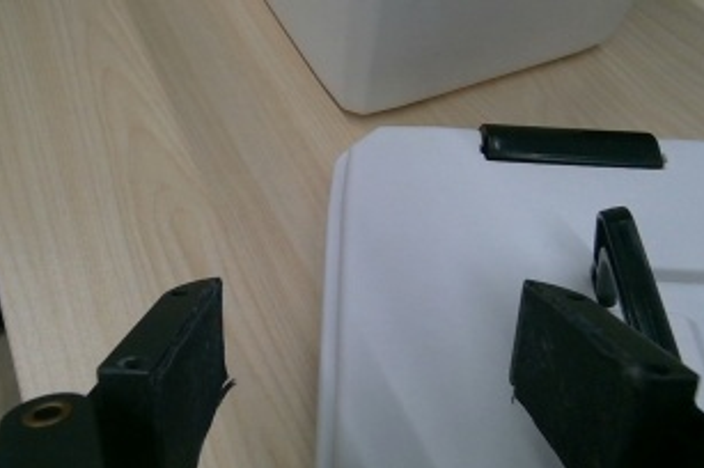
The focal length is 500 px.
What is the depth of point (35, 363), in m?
0.171
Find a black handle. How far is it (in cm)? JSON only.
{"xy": [627, 276], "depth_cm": 11.9}
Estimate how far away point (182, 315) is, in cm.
8.8
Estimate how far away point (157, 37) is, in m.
0.250
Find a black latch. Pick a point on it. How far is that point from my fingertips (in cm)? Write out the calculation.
Where the fingertips would meet: pixel (359, 304), depth ≈ 11.2 cm
Black latch: pixel (569, 145), depth ≈ 18.6 cm
Forward = object depth - fingertip depth = 18.6 - 11.2 = 7.4 cm
Right of the fingertips ≈ 8.4 cm
Down from the fingertips ≈ -5.5 cm
Total distance = √(forward² + right² + down²) = √(7.4² + 8.4² + (-5.5)²) = 12.5 cm
